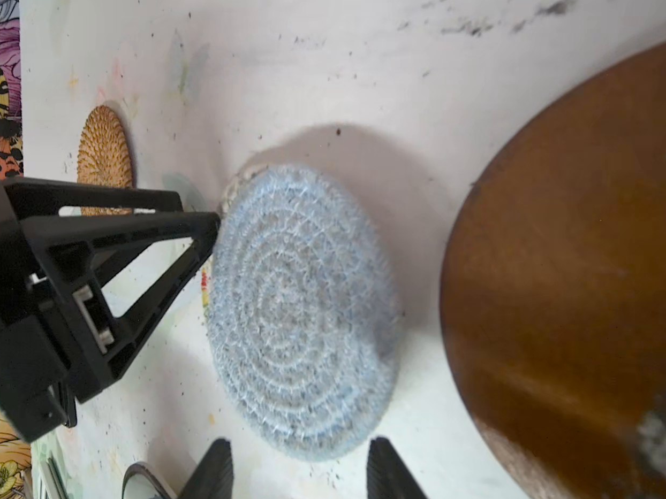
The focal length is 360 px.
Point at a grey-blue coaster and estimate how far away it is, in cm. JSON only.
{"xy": [304, 324], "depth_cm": 13.6}
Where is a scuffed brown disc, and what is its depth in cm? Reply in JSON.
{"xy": [632, 275], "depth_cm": 7.7}
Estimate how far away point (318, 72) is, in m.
0.142
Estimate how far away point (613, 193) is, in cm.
7.8
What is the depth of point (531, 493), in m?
0.093
